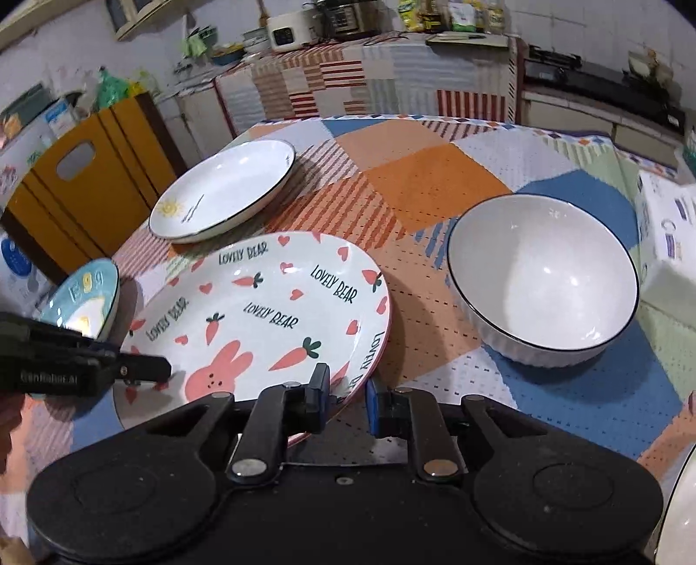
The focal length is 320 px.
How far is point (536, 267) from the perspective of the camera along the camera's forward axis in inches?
7.77

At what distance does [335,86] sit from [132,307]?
1193mm

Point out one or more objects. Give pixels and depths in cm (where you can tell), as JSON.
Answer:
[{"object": "yellow wooden chair", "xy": [87, 183], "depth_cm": 46.6}, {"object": "pink-rimmed bunny plate", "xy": [270, 313], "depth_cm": 22.4}, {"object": "blue egg plate", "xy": [87, 296], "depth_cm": 33.6}, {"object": "white sun plate", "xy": [226, 187], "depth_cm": 39.9}, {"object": "white ribbed bowl", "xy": [544, 278], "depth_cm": 19.4}, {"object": "tissue pack", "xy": [670, 235]}]

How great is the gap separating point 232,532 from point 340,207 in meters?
0.310

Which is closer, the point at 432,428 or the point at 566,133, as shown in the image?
the point at 432,428

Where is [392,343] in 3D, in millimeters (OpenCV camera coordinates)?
(33, 27, 215)

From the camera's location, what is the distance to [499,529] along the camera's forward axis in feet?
0.124

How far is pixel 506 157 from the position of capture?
31.7 cm

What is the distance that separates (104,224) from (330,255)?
1.898 ft

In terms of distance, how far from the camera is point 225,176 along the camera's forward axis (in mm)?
412

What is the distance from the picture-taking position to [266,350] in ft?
0.672

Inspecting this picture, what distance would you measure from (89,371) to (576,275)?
0.983 ft

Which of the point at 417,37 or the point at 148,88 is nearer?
the point at 417,37

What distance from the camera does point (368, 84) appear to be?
103.6cm

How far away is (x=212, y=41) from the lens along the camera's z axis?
4.619ft

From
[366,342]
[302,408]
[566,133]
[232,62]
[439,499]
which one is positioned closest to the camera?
[439,499]

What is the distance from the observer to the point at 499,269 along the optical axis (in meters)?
0.206

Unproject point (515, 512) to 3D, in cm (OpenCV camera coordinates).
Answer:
(2.9, 3.5, 4.0)
